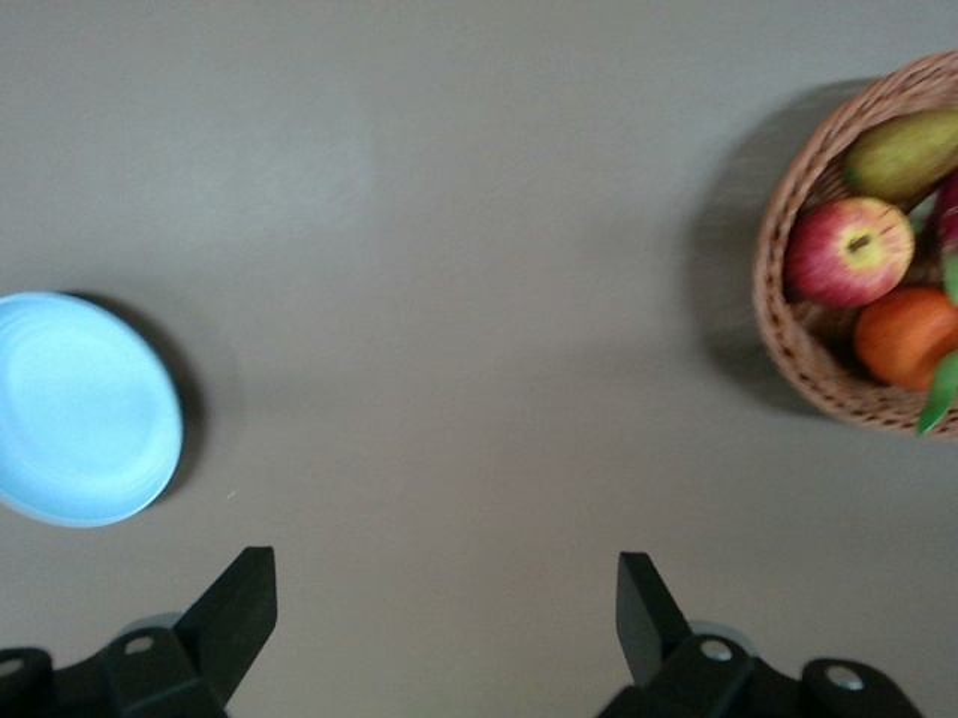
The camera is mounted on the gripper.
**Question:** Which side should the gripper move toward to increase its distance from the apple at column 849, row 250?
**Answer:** Left.

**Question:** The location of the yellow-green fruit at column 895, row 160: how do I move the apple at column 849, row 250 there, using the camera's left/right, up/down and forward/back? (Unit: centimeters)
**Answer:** 2 cm to the right, 5 cm up, 1 cm back.

